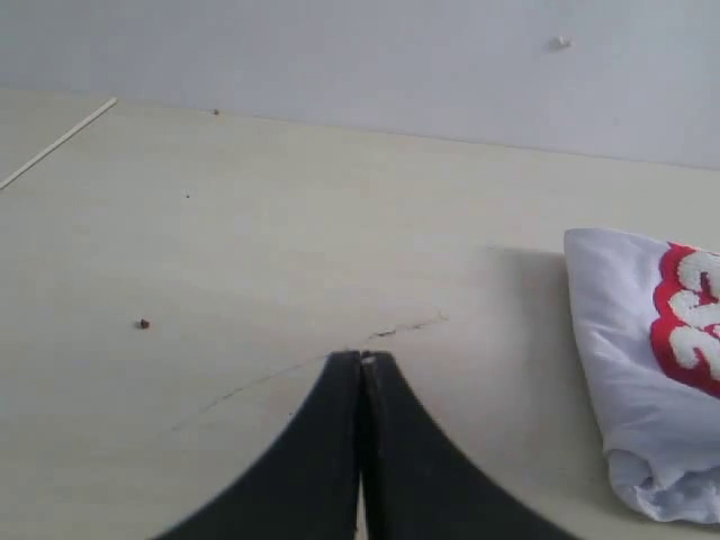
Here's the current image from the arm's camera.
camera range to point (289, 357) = 36.1 centimetres
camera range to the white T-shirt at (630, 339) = 36.6 centimetres
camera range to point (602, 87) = 62.1 centimetres
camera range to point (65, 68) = 66.6 centimetres
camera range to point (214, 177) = 54.8 centimetres
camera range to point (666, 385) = 33.3 centimetres
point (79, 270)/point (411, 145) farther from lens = point (411, 145)
